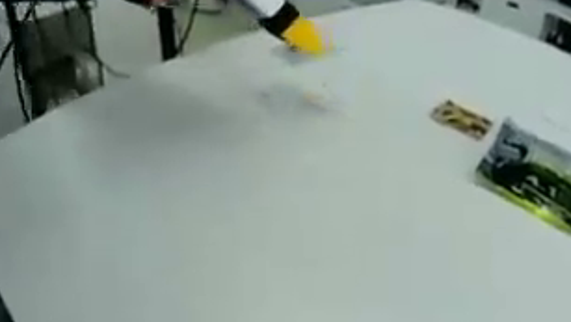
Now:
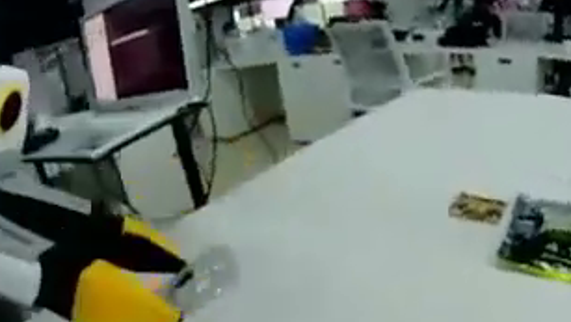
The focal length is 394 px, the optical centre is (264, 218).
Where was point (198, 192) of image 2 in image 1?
[169, 46]
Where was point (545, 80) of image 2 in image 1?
[548, 38]
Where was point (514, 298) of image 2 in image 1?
[487, 217]
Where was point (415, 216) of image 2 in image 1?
[397, 110]
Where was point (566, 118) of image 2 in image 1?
[566, 72]
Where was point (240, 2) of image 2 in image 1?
out of view
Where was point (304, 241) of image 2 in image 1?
[274, 108]
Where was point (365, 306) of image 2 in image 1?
[330, 185]
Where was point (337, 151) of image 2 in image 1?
[325, 33]
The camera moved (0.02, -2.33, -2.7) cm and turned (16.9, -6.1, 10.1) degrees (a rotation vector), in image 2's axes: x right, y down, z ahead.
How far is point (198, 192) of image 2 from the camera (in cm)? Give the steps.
Same point in image 1: (169, 46)
Lens distortion: too large to triangulate
Depth: about 95.0 cm
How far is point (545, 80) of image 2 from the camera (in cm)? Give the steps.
Same point in image 1: (548, 38)
Lens distortion: too large to triangulate
Depth: about 188.5 cm
